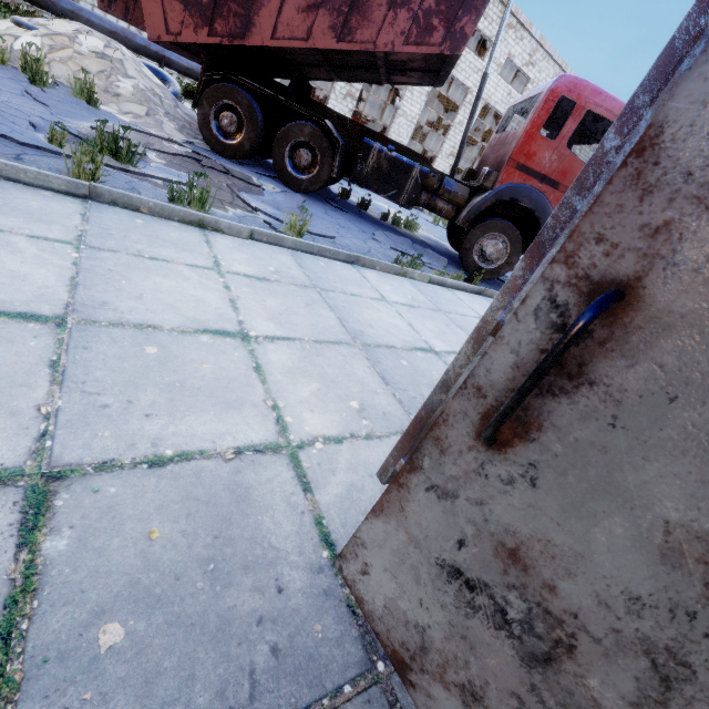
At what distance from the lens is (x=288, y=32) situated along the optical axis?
20.0 feet

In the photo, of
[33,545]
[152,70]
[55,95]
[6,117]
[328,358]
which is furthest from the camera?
[152,70]

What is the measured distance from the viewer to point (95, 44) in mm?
6980

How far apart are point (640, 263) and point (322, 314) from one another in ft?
9.26

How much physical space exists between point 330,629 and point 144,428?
1.15m

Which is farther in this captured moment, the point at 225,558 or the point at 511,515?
the point at 225,558

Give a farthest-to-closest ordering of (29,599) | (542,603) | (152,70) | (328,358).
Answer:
1. (152,70)
2. (328,358)
3. (29,599)
4. (542,603)

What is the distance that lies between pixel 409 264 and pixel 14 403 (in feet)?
16.2

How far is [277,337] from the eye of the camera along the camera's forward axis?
106 inches

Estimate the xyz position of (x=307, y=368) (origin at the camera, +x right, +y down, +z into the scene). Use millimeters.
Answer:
(-336, 99, 2527)

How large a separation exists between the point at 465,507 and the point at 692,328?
0.63 meters

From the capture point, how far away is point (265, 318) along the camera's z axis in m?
2.85

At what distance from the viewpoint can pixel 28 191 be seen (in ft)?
9.71

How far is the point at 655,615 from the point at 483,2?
7.97 m

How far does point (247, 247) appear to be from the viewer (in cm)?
393

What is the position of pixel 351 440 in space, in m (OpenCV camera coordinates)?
(-0.02, 0.51, 2.11)

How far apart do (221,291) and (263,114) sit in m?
6.08

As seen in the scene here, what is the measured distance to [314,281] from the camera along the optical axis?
3904 millimetres

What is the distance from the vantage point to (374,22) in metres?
5.90

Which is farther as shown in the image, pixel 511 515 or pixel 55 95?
pixel 55 95

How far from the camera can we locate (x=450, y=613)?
100cm

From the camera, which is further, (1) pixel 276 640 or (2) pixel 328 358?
(2) pixel 328 358

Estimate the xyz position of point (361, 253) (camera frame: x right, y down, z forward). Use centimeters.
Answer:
(12, -164, 574)
